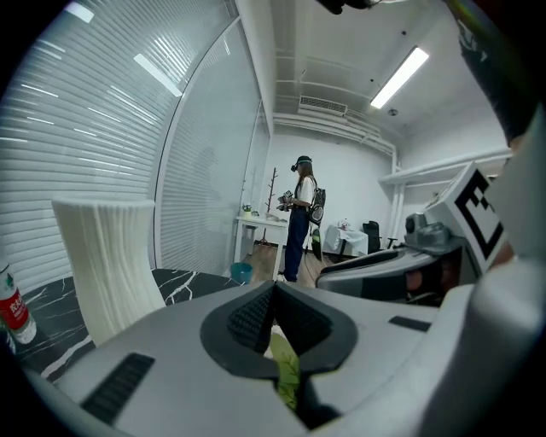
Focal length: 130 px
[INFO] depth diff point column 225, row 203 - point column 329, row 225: -1.7 m.
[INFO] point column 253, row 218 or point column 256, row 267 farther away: Point column 256, row 267.
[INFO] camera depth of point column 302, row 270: 2.1 m.
